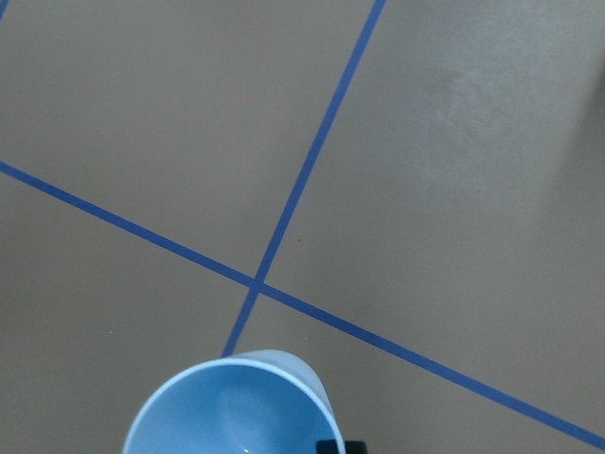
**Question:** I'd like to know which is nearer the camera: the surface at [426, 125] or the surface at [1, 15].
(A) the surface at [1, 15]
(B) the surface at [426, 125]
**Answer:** B

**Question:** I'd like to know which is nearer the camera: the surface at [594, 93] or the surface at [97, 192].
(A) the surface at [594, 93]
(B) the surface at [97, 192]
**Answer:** A

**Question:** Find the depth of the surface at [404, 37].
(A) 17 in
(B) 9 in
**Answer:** A

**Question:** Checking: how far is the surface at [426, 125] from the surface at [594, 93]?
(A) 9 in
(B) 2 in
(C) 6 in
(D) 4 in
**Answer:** C

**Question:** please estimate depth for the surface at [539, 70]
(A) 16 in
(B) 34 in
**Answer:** A

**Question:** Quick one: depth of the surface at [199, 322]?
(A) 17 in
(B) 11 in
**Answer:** A

